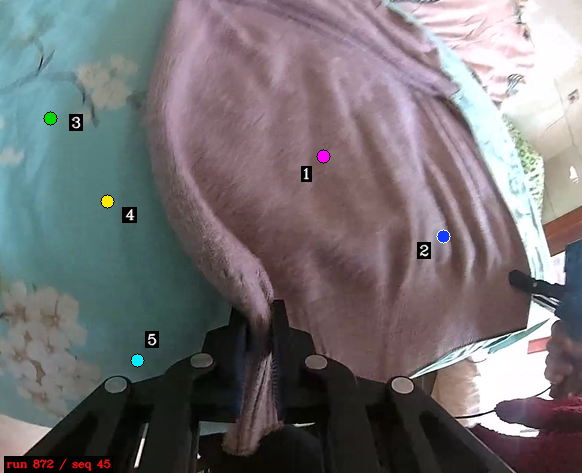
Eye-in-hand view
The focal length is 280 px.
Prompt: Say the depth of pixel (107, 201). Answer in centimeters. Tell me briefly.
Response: It's about 12.5 cm away.

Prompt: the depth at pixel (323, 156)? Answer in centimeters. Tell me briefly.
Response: Roughly 19.9 cm from the viewpoint.

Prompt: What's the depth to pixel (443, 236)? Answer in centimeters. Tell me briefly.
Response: Maybe 24.5 cm.

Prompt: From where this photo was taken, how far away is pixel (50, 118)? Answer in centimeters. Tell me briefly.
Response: The depth is 11.3 cm.

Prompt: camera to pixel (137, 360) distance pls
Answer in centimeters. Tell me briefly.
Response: It's 11.3 cm away.

